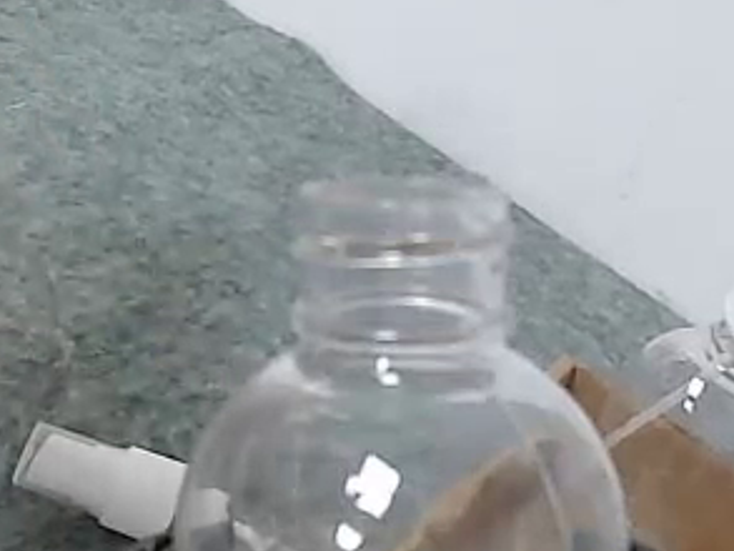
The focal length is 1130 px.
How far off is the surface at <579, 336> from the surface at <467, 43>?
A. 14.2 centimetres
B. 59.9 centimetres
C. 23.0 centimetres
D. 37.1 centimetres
A. 14.2 centimetres
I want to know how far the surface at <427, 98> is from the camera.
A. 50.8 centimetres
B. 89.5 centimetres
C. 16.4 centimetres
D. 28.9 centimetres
A. 50.8 centimetres
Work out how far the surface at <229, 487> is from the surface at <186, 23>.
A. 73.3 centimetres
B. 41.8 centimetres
B. 41.8 centimetres
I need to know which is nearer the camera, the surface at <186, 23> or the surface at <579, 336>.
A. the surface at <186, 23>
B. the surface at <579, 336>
B. the surface at <579, 336>
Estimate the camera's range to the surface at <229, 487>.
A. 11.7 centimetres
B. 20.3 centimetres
A. 11.7 centimetres
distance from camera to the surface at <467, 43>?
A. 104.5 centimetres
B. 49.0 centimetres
B. 49.0 centimetres
